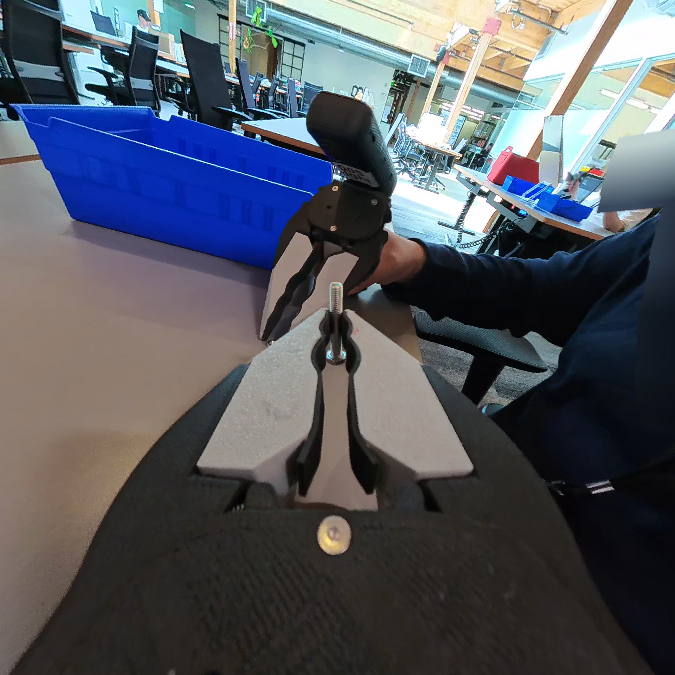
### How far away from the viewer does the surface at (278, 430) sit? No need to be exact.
Roughly 7cm.

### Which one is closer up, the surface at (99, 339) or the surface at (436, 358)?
The surface at (99, 339).

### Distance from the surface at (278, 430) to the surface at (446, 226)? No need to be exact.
Roughly 442cm.

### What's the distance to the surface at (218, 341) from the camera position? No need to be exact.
Roughly 24cm.

